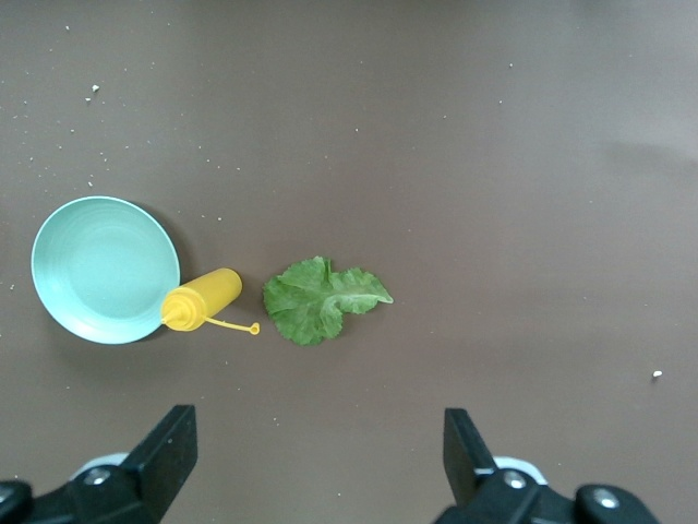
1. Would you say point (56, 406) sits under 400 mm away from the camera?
no
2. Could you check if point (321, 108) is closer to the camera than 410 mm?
no
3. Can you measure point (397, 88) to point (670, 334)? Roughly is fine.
500 mm
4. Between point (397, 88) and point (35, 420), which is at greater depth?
point (35, 420)
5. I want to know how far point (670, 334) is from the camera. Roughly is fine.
578 mm
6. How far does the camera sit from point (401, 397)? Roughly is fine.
599 mm
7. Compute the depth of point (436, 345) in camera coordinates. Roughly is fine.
586 mm
